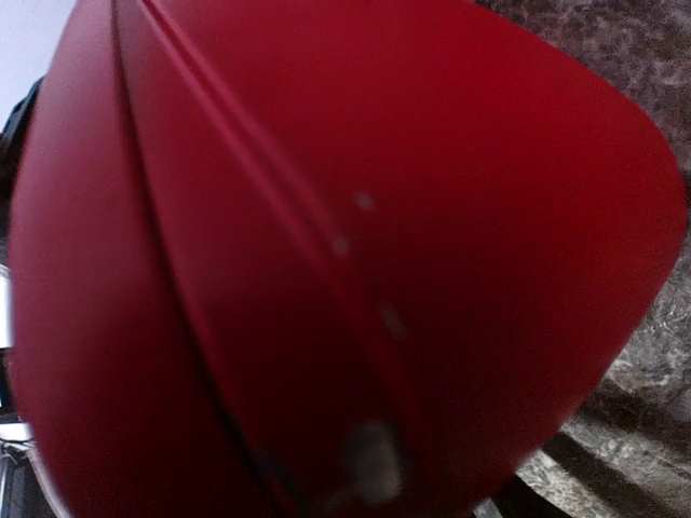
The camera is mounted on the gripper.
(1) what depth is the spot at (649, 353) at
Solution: 4.8 cm
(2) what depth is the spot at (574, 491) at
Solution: 7.3 cm
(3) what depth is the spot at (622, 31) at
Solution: 3.4 cm
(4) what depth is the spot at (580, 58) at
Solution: 4.3 cm
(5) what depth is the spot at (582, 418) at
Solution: 6.6 cm
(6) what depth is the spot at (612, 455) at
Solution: 6.0 cm
